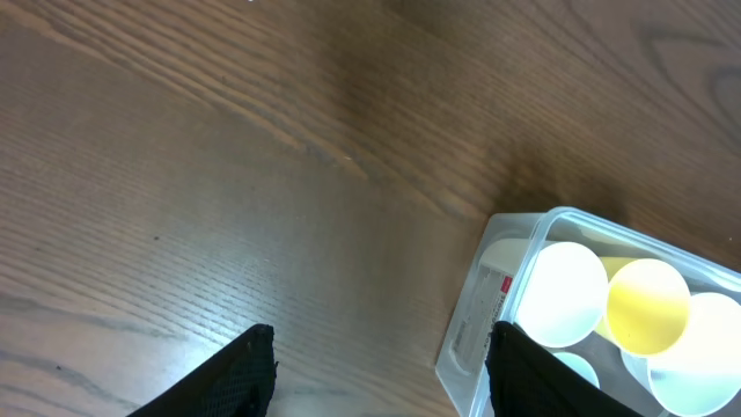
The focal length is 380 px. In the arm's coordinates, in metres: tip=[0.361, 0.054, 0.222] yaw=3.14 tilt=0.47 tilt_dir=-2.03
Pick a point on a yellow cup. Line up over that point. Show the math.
Yellow cup: pixel (644, 322)
Spot straight below the gripper: (312, 238)
Offset right in the picture ≈ 0.256 m
Offset up in the picture ≈ -0.063 m
Picture right, in the arm's axes = (cos(yaw), sin(yaw)) = (cos(3.14), sin(3.14)) = (-1.000, 0.002)
Picture up, in the arm's axes = (-sin(yaw), cos(yaw)) = (-0.002, -1.000)
Move = offset right × picture right + offset up × picture up = 0.256 × (-1.000, 0.002) + (-0.063) × (-0.002, -1.000) = (-0.256, 0.064) m
Goal = tip + move = (0.361, 0.054) + (-0.256, 0.064) = (0.105, 0.118) m
Length of the move = √((-0.256)² + 0.064²) = 0.264 m
Lined up before moving (within 0.02 m)? 0.264 ≥ 0.02, so no
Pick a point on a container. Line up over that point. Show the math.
Container: pixel (494, 287)
Spot straight below the gripper: (312, 238)
Offset right in the picture ≈ 0.133 m
Offset up in the picture ≈ -0.033 m
Picture right, in the arm's axes = (cos(yaw), sin(yaw)) = (cos(3.14), sin(3.14)) = (-1.000, 0.002)
Picture up, in the arm's axes = (-sin(yaw), cos(yaw)) = (-0.002, -1.000)
Move = offset right × picture right + offset up × picture up = 0.133 × (-1.000, 0.002) + (-0.033) × (-0.002, -1.000) = (-0.133, 0.033) m
Goal = tip + move = (0.361, 0.054) + (-0.133, 0.033) = (0.228, 0.087) m
Length of the move = √((-0.133)² + 0.033²) = 0.137 m
Lined up before moving (within 0.02 m)? 0.137 ≥ 0.02, so no
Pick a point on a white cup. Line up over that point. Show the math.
White cup: pixel (564, 295)
Spot straight below the gripper: (312, 238)
Offset right in the picture ≈ 0.177 m
Offset up in the picture ≈ -0.036 m
Picture right, in the arm's axes = (cos(yaw), sin(yaw)) = (cos(3.14), sin(3.14)) = (-1.000, 0.002)
Picture up, in the arm's axes = (-sin(yaw), cos(yaw)) = (-0.002, -1.000)
Move = offset right × picture right + offset up × picture up = 0.177 × (-1.000, 0.002) + (-0.036) × (-0.002, -1.000) = (-0.177, 0.036) m
Goal = tip + move = (0.361, 0.054) + (-0.177, 0.036) = (0.184, 0.090) m
Length of the move = √((-0.177)² + 0.036²) = 0.181 m
Lined up before moving (within 0.02 m)? 0.181 ≥ 0.02, so no
